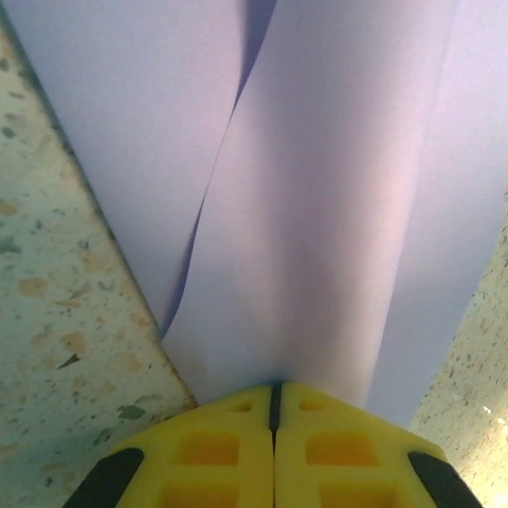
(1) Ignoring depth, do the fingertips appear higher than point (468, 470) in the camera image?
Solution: yes
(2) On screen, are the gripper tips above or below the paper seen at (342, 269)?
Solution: below
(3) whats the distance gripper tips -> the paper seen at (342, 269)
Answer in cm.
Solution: roughly 3.5 cm
